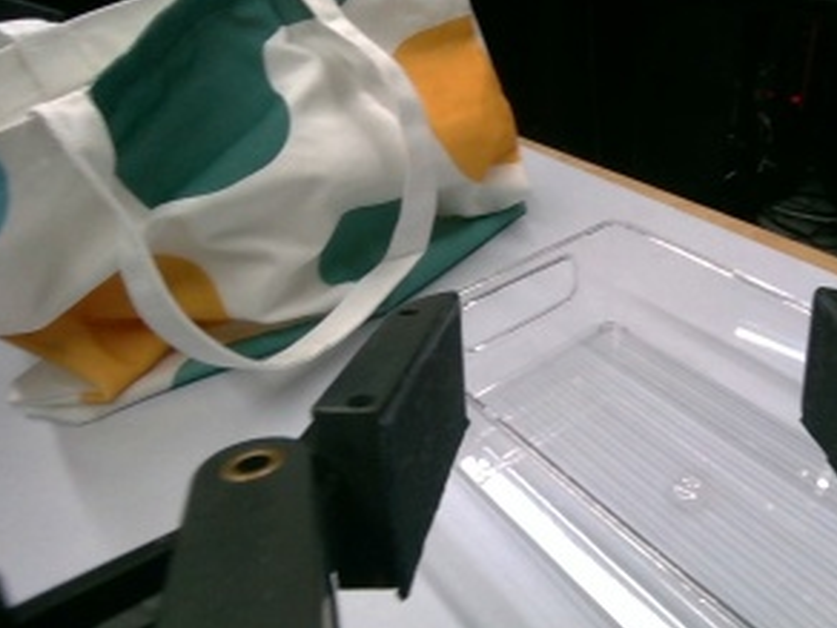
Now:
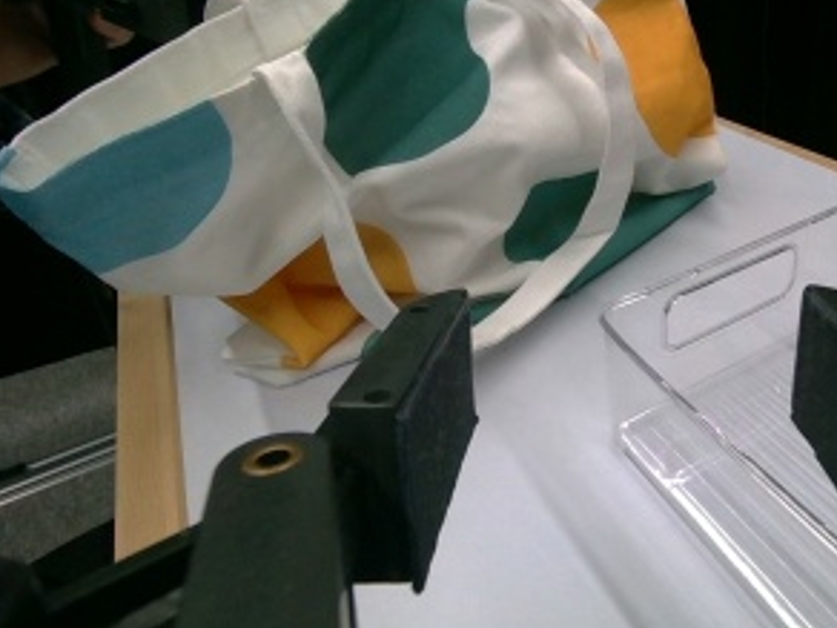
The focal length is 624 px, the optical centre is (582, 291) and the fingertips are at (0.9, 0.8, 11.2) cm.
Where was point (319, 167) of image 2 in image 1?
[109, 202]
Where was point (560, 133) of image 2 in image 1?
[363, 164]
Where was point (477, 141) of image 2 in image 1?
[280, 173]
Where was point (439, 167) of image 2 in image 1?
[243, 198]
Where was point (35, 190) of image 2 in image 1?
out of view
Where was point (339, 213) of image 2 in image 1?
[135, 246]
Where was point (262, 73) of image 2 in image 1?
[38, 112]
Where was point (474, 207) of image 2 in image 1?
[282, 235]
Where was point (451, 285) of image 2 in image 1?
[265, 310]
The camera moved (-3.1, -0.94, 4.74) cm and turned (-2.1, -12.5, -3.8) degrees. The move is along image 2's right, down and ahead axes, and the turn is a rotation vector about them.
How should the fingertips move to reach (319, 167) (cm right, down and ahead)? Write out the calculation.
Match in image 1: (109, 202)
Lens distortion: small, but there's too little parallax to triangulate reliably
Depth ≈ 25.8 cm
Right of the camera = (x - centre x) · depth / focal length = (319 - 582) · 25.8 / 624 = -10.9 cm
Down from the camera = (y - centre y) · depth / focal length = (167 - 291) · 25.8 / 624 = -5.1 cm
Offset = (right, down, depth) - fingertips = (-10.9, -5.1, 25.8) - (0.9, 0.8, 11.2) = (-11.8, -5.9, 14.6) cm
Between the fingers? no
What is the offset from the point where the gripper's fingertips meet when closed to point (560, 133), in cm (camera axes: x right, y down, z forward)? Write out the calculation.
Match in image 1: (363, 164)
Lens distortion: small
With the camera's turn undone = (363, 164) rotated by (2.1, 12.5, 3.8) degrees = (515, 137)
Parallax in x = 515 - 560 = -45 px
Pixels from centre = 515 - 582 = -67 px
Depth = (focal length · move right - pixels from centre · move ahead) / parallax = (624 · (-3.1) - (-67) · 4.74) / (-45) = (-1934.4 - (-317.58)) / (-45) = -1616.82 / (-45) = 35.9 cm
Right of the camera = (x - centre x) · depth / focal length = (560 - 582) · 35.9 / 624 = -1.3 cm
Down from the camera = (y - centre y) · depth / focal length = (133 - 291) · 35.9 / 624 = -9.1 cm
Offset = (right, down, depth) - fingertips = (-1.3, -9.1, 35.9) - (0.9, 0.8, 11.2) = (-2.2, -9.9, 24.7) cm
Between the fingers? no
